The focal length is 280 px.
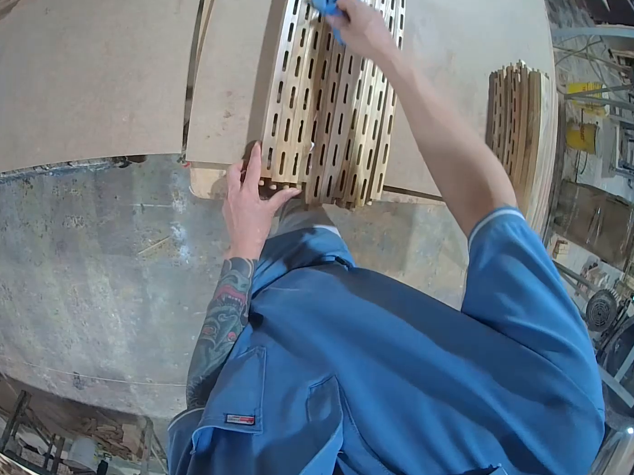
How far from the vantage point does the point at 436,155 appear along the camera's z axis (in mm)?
292

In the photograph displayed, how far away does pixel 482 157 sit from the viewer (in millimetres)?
243

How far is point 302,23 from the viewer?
0.336m

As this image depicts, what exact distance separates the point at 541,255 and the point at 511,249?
34 millimetres

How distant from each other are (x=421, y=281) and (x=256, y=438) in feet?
6.077

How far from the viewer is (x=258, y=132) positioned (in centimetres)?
41.6

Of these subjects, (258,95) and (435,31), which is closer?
(258,95)

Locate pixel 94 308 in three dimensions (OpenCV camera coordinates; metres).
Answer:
(-1.292, 0.416, 1.201)

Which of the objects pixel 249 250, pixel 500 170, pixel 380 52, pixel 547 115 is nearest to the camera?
pixel 500 170

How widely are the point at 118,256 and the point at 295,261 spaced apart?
1.181m

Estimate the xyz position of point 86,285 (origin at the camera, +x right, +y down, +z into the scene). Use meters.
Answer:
(-1.308, 0.275, 1.167)

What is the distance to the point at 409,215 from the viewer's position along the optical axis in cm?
164.6

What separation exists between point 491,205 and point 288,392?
0.267 m

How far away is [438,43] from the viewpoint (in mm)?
450

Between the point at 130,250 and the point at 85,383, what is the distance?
1251 mm

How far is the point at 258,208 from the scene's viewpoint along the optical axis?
0.391 meters

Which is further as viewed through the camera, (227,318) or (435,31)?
(435,31)

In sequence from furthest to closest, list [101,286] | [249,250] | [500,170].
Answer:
[101,286] > [249,250] > [500,170]

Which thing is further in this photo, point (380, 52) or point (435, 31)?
point (435, 31)

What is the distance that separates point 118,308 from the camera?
1.259 meters

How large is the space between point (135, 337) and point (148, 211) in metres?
0.787

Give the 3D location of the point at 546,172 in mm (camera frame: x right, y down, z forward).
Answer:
(575, -161, 503)

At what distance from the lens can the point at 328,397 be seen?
0.200 m
